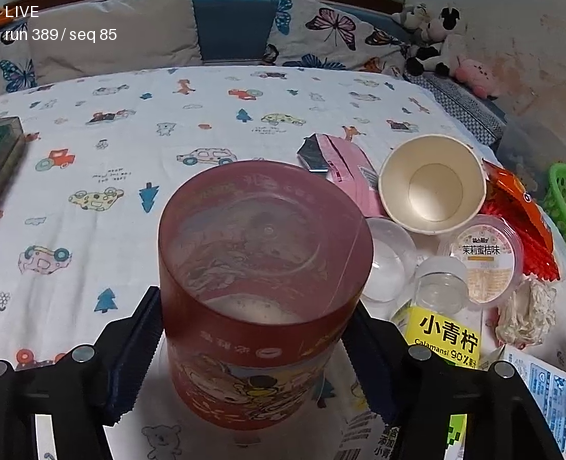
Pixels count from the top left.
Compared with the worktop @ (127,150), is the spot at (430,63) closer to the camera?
No.
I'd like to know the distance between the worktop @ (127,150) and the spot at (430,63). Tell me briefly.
About 130.6 cm apart.
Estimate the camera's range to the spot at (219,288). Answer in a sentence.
I'd say 6.4 cm.
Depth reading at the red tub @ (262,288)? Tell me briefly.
Looks like 6.6 cm.
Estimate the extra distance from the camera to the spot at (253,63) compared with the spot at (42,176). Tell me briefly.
84.4 cm.
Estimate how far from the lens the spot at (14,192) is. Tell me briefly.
Somewhere near 21.2 cm.
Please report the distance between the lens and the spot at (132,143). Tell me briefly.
Somewhere near 27.8 cm.
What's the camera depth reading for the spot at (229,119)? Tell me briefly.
About 33.0 cm.
